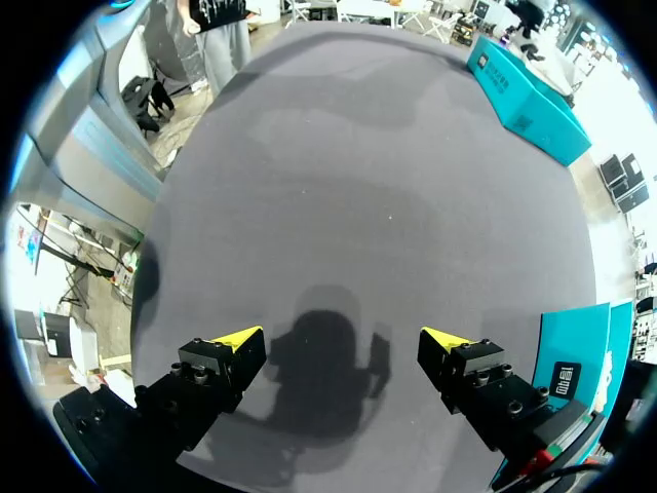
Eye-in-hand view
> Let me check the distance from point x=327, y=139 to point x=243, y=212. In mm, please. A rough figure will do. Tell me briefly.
Estimated: 156 millimeters.
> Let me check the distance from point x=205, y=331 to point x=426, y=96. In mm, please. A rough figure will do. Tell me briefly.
Estimated: 544 millimeters.
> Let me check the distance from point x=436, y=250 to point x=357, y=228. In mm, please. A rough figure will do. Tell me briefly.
Estimated: 100 millimeters.
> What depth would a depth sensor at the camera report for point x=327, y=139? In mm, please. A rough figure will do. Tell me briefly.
Close to 282 millimeters.
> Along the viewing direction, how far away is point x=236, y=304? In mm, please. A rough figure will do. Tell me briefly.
219 millimeters or so.
